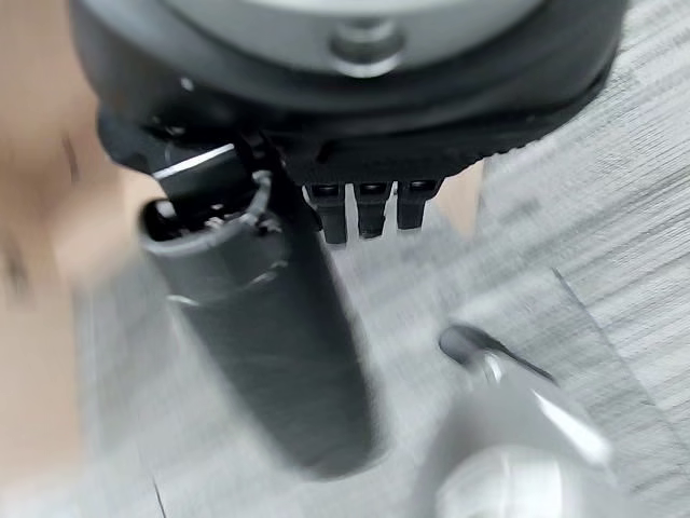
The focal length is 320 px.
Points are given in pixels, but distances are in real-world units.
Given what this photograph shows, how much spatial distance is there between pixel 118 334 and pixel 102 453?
297mm

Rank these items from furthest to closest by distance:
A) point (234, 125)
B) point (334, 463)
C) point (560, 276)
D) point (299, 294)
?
point (560, 276) > point (334, 463) > point (299, 294) > point (234, 125)

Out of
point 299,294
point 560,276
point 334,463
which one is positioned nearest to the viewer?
point 299,294

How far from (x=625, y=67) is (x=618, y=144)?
13.2cm

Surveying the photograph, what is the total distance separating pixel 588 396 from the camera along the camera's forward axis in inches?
20.68

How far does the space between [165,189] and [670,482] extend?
764 mm

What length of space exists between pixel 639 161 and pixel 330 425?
2.232ft

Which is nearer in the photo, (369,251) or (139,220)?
(139,220)

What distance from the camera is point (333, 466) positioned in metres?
0.11

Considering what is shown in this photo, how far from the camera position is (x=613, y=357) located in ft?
1.70

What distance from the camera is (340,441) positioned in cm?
10.9

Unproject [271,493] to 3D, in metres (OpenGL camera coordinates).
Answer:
(-0.149, -0.453, -0.666)

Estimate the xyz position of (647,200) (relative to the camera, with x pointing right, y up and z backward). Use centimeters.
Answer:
(48.3, 11.1, -52.3)

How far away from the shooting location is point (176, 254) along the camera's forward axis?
0.06 meters

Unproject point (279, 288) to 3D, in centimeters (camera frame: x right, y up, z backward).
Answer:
(-1.5, -0.4, -7.5)

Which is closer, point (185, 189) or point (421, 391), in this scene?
point (185, 189)

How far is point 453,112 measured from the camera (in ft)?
0.20

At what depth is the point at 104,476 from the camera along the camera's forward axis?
0.80 metres

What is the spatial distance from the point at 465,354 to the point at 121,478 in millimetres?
855

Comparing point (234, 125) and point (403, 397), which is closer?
point (234, 125)

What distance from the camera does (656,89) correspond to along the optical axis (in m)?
0.53

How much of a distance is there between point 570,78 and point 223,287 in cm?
7.8

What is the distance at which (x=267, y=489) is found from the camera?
0.67 m
